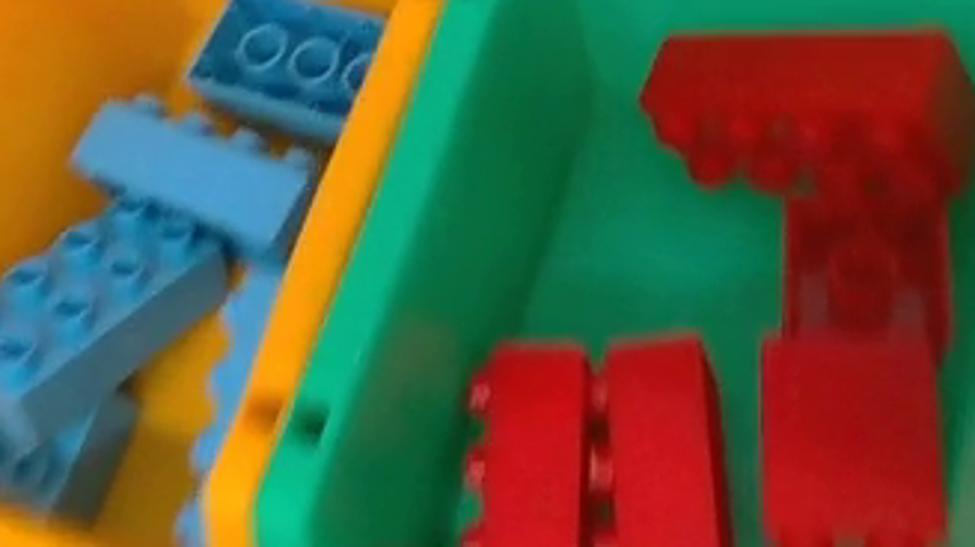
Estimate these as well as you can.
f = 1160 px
depth of the red lego near <848, 402>: 22 centimetres
camera-to-green container near <533, 212> distance: 26 centimetres
the red lego near <848, 402>_width: 3 centimetres
